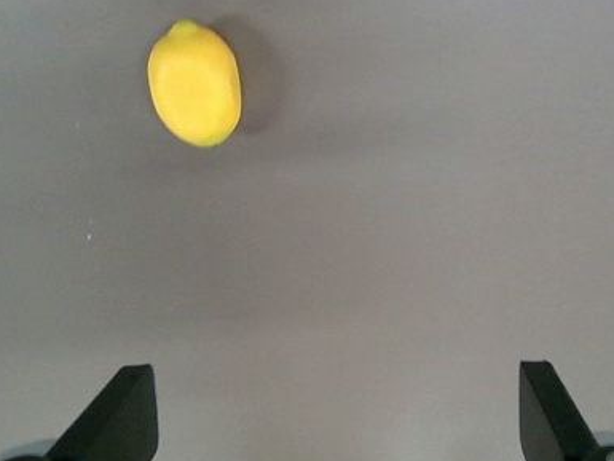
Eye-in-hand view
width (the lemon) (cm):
6.2
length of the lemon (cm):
8.7
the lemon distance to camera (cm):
42.1
